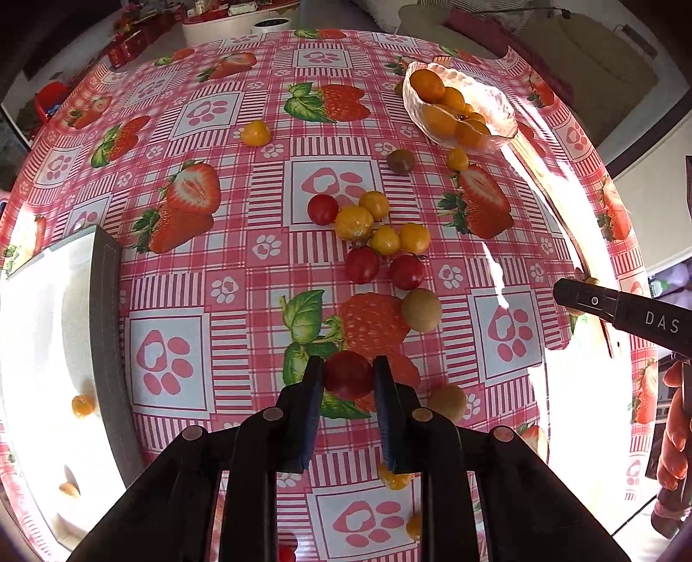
Q1. Who's farther from the camera here, the point at <148, 171> or the point at <158, 352>?
A1. the point at <148, 171>

Q2. Figure out whether the point at <364, 137> or the point at <496, 445> is nearer the camera.
A2. the point at <496, 445>

Q3. Does the point at <323, 126> or the point at <155, 284> sit farther from the camera?
A3. the point at <323, 126>

Q4. How far does the point at <408, 227> lie from the point of view of this shot? (in m)
A4. approximately 0.171 m

Q5. Distance of the point at <158, 352> relative to the point at <148, 171>? (in m)
A5. approximately 0.169 m

Q6. Estimate the distance that separates the point at <155, 284> and the point at <408, 227>. (in m)
A6. approximately 0.181 m

